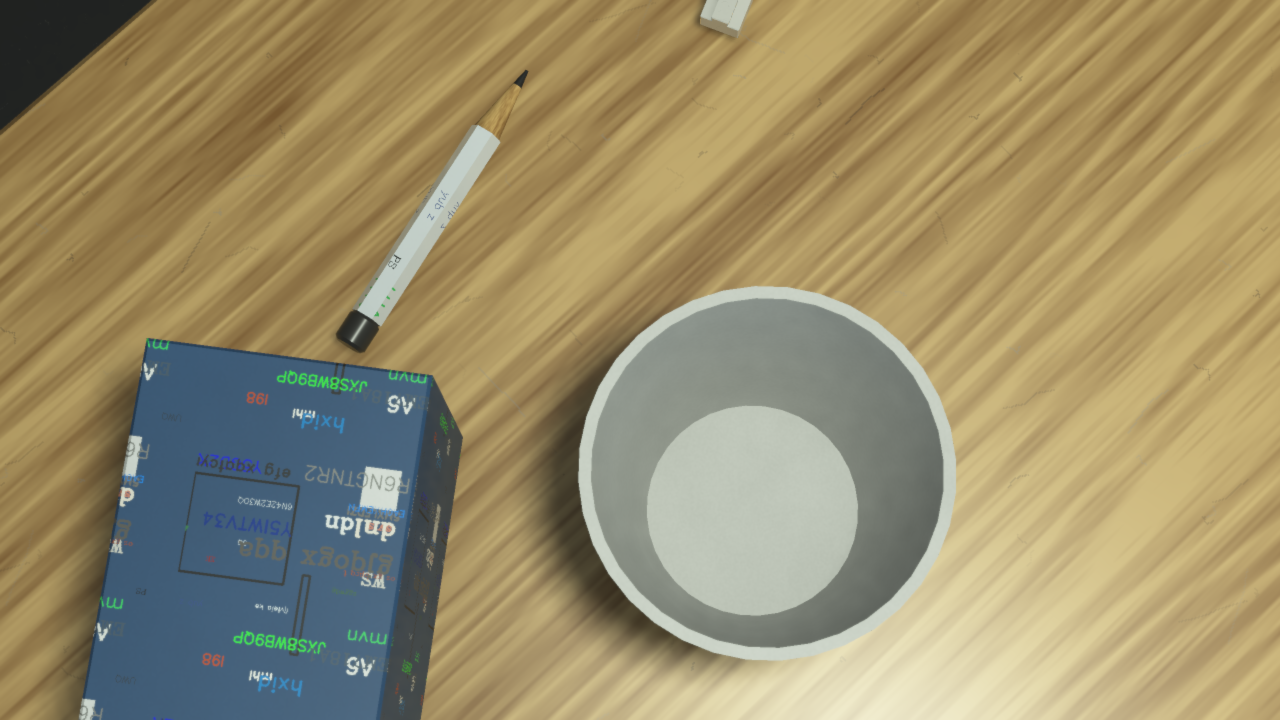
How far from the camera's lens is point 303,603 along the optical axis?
20.42 inches

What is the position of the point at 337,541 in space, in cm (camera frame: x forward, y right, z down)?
(52.1, -7.0, 4.2)

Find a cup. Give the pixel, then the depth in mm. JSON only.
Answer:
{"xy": [767, 473], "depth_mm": 615}

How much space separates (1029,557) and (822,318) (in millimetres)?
108

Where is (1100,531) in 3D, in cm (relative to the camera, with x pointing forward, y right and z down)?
(61.6, 12.6, 4.7)

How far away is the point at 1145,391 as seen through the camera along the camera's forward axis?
62.3 centimetres

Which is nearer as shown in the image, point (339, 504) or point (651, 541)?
point (339, 504)

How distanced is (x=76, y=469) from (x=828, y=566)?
0.681 feet

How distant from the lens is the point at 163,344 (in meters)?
0.53

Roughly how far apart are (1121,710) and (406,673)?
0.638ft

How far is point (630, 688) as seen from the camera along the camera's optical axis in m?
0.61

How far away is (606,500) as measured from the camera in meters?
0.56

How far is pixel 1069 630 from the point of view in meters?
0.61

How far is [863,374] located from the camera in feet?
1.86

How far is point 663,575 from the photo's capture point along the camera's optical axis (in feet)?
1.96

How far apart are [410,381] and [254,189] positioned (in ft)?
0.43

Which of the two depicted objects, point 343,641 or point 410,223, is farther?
point 410,223
